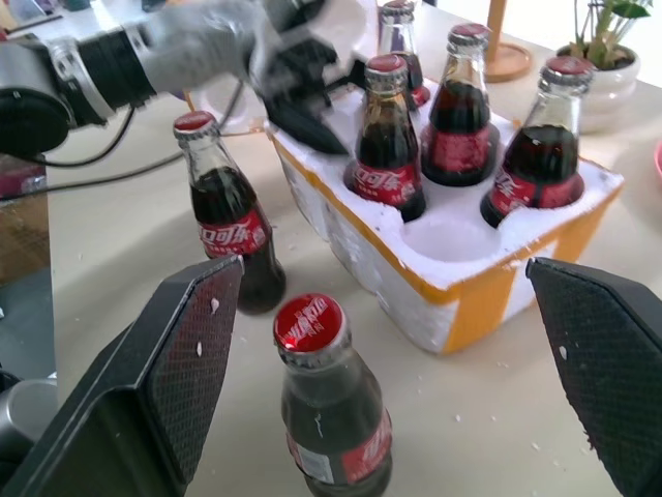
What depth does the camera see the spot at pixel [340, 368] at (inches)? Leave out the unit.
6.4
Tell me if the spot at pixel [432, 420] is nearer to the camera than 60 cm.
Yes.
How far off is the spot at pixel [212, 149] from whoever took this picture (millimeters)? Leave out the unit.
274
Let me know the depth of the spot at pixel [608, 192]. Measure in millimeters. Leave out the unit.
270
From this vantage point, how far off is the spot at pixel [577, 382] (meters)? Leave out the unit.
0.081
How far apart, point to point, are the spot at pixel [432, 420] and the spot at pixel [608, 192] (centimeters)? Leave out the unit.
19.6
